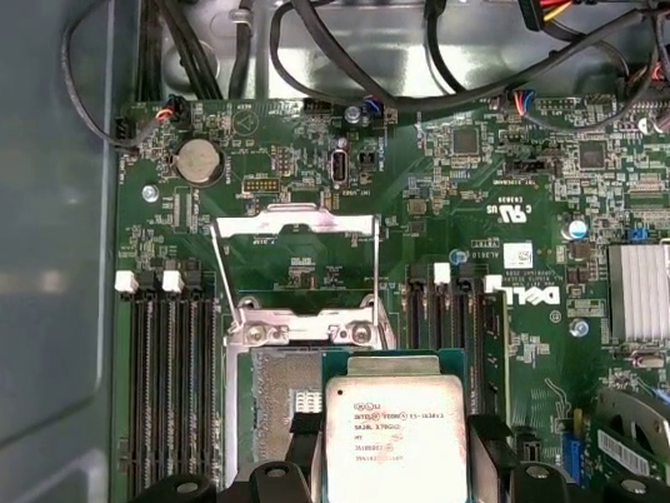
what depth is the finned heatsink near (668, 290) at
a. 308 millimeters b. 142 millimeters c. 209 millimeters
c. 209 millimeters

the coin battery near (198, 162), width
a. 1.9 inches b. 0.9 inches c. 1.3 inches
b. 0.9 inches

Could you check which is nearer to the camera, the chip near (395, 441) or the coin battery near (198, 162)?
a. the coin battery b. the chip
b. the chip

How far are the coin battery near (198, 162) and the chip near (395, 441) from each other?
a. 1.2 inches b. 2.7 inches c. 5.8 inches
c. 5.8 inches

